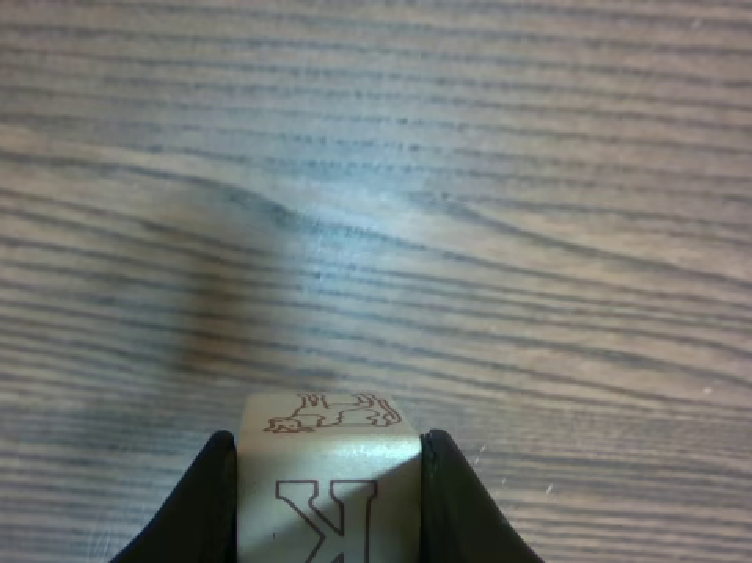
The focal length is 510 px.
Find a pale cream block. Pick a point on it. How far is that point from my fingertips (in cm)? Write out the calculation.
Where the fingertips would meet: pixel (316, 463), depth ≈ 9.5 cm
Pale cream block: pixel (328, 446), depth ≈ 8.2 cm
Forward = object depth - fingertip depth = 8.2 - 9.5 = -1.3 cm
Right of the fingertips ≈ 0.2 cm
Down from the fingertips ≈ -0.8 cm
Straight-line distance = √(forward² + right² + down²) = √((-1.3)² + 0.2² + (-0.8)²) = 1.5 cm
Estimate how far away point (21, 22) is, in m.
0.134
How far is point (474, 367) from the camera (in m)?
0.153
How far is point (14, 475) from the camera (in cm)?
13.4
